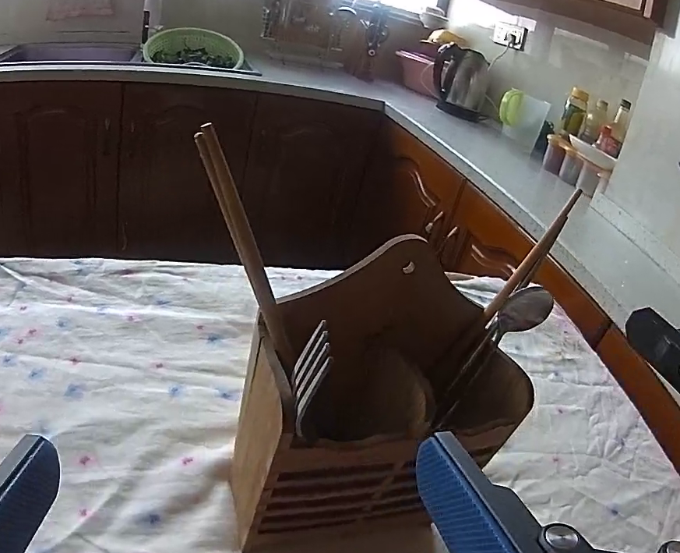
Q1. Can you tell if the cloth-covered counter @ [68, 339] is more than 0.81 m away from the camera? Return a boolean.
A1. false

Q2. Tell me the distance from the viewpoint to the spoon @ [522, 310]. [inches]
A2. It's 10.4 in away.

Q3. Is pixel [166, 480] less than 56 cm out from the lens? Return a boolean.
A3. true

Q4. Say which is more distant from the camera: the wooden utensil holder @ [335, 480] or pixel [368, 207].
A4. Pixel [368, 207].

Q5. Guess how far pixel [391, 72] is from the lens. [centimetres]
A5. Depth: 172.3 cm.

